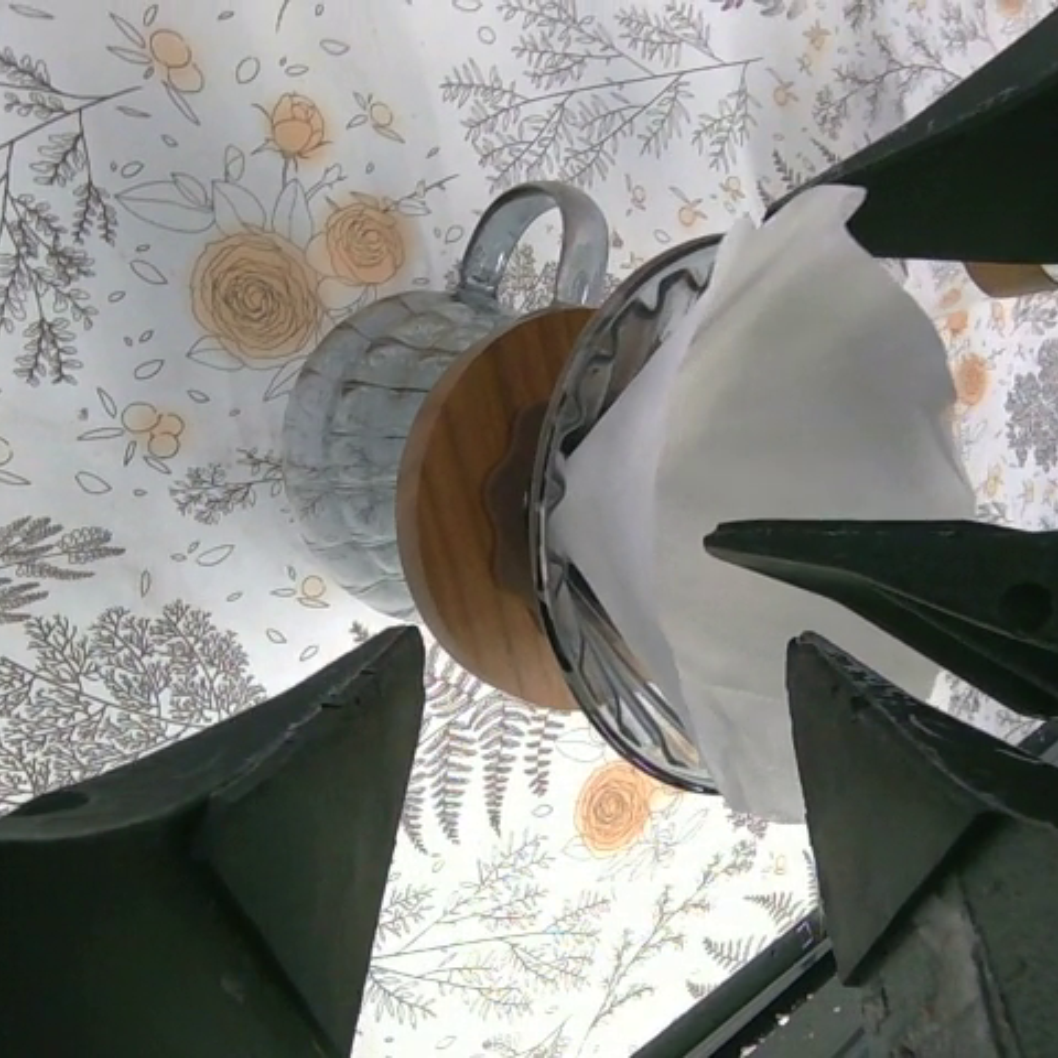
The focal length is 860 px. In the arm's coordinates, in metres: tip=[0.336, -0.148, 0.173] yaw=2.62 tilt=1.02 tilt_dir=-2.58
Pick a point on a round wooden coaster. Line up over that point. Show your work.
Round wooden coaster: pixel (479, 413)
Going straight down, the gripper lands at: (583, 645)
Gap right in the picture ~ 0.004 m
Gap up in the picture ~ 0.046 m
Picture right, in the arm's axes = (cos(yaw), sin(yaw)) = (cos(2.62), sin(2.62)) = (-0.867, 0.498)
Picture up, in the arm's axes = (-sin(yaw), cos(yaw)) = (-0.498, -0.867)
Move = gap right * picture right + gap up * picture up = 0.004 * (-0.867, 0.498) + 0.046 * (-0.498, -0.867) = (-0.026, -0.038) m
Target = tip + move = (0.336, -0.148) + (-0.026, -0.038) = (0.310, -0.186) m
Distance to move = sqrt((-0.026)**2 + (-0.038)**2) = 0.046 m
Lined up to begin with (within 0.02 m)? 0.046 >= 0.02, so no
